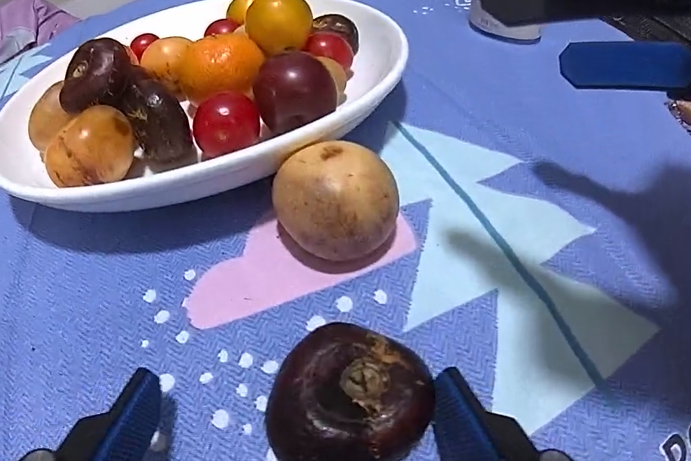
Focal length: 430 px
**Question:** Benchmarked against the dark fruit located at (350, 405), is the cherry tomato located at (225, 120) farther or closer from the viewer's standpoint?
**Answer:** farther

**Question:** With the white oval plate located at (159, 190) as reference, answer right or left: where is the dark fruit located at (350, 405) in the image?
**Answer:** right

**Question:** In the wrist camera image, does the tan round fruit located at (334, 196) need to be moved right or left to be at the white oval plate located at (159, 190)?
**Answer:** left

